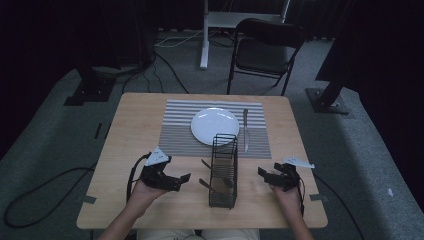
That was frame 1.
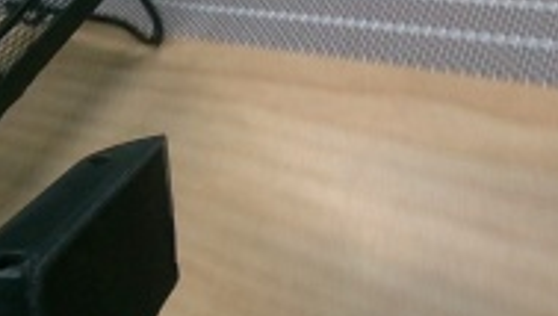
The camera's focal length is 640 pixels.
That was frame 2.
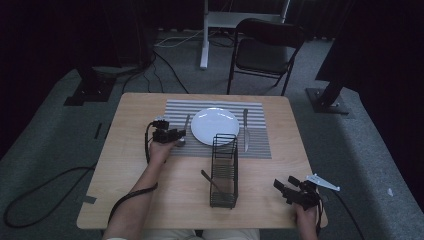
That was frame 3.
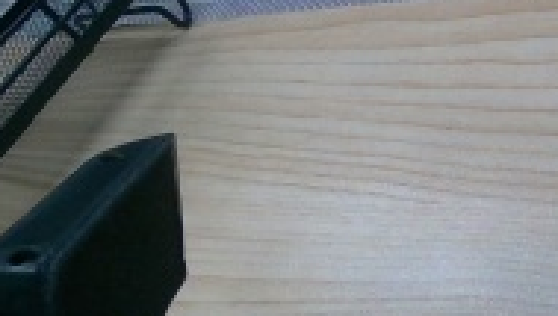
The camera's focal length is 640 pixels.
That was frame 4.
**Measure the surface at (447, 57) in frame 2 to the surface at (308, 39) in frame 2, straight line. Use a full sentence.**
The direct distance between the surface at (447, 57) in frame 2 and the surface at (308, 39) in frame 2 works out to 42 mm.

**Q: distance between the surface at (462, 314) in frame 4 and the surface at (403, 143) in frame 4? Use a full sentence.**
In the real scene, the surface at (462, 314) in frame 4 and the surface at (403, 143) in frame 4 are separated by 54 mm, point to point.

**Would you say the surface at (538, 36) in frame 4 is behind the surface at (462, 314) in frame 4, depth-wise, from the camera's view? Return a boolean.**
true

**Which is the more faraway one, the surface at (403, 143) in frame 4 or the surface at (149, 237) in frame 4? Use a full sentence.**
Of the surface at (403, 143) in frame 4 and the surface at (149, 237) in frame 4, the one sitting further away is the surface at (403, 143) in frame 4.

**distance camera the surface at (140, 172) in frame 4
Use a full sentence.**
Relative to the camera, the surface at (140, 172) in frame 4 sits at a depth of 89 mm.

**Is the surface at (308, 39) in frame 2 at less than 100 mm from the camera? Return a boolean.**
false

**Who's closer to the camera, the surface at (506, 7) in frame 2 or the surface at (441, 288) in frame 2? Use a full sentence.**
For the surface at (506, 7) in frame 2 versus the surface at (441, 288) in frame 2, closer to the camera is the surface at (441, 288) in frame 2.

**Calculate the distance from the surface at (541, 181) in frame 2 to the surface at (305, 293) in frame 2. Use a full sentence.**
In the real scene, the surface at (541, 181) in frame 2 and the surface at (305, 293) in frame 2 are separated by 55 mm, point to point.

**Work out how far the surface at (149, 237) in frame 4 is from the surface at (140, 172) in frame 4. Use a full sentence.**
Taking depth into account, the surface at (149, 237) in frame 4 and the surface at (140, 172) in frame 4 are 9 mm apart.

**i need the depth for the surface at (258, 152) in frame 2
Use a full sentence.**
The distance between the camera and the surface at (258, 152) in frame 2 comes out to 165 mm.

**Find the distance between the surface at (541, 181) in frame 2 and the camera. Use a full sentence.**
Seen from the camera, the surface at (541, 181) in frame 2 lies at a depth of 128 mm.

